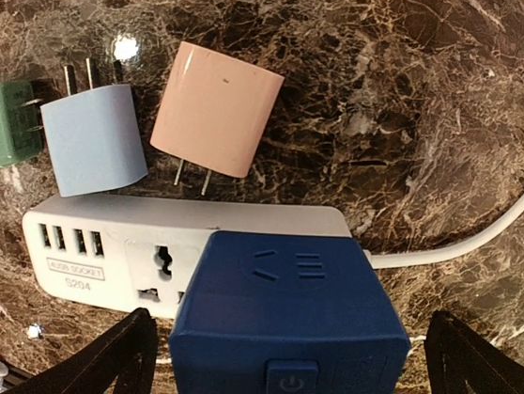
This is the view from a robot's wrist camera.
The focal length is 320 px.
Prompt: To get the pink adapter sharp after focusing on the blue plug, would the focus have to move farther out?
Response: yes

Prompt: Which would a lidar pulse from the camera bounce back from later: the pink adapter or the blue plug?
Response: the pink adapter

Prompt: If you cut out the blue plug and the small white socket block at x=104, y=229 and pasted them in a row reversing their left-to-right order, which would be leftmost, the small white socket block at x=104, y=229 or the blue plug?
Response: the blue plug

Prompt: If the arm must stay on the far side of the small white socket block at x=104, y=229 from the blue plug, which side of the small white socket block at x=104, y=229 should it be on, right or left?
Response: left

